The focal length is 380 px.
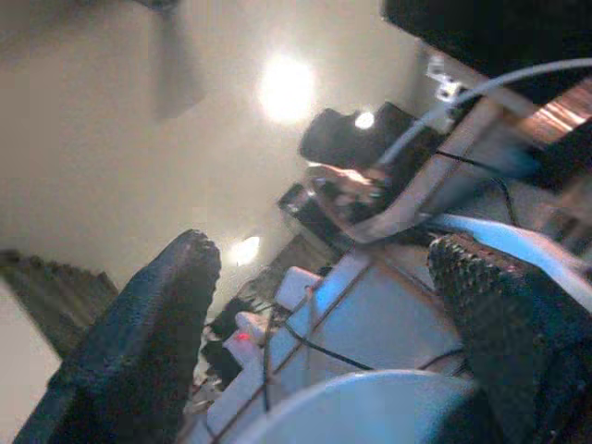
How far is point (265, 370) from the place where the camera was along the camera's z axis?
22.99 inches

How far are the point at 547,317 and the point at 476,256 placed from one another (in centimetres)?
2.4

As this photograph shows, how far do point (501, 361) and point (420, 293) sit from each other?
1.737ft

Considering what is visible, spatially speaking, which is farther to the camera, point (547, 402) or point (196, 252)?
point (196, 252)

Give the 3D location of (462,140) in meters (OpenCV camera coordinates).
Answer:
(0.272, -0.145, 0.623)

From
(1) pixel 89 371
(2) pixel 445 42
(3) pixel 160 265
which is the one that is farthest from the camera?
(2) pixel 445 42

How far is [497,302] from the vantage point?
0.08 meters

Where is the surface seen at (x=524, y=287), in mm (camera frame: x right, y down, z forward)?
(42, 11, 70)

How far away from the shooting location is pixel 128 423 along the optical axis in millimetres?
62

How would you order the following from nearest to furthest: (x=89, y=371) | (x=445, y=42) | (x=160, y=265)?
(x=89, y=371), (x=160, y=265), (x=445, y=42)

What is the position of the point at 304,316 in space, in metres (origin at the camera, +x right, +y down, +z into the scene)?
(0.008, 0.141, 0.588)

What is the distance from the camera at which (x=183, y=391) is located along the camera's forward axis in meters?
0.08

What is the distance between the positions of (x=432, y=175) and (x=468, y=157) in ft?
0.25

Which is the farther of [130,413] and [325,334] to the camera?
[325,334]

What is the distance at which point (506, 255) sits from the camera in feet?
0.27

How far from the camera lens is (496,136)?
639 millimetres

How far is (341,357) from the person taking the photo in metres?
0.57

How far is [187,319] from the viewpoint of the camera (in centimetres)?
8.1

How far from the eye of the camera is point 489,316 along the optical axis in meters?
0.08

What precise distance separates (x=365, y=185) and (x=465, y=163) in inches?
12.07

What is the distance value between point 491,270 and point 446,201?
582mm

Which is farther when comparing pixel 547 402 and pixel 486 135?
pixel 486 135

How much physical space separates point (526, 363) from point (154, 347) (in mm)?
67
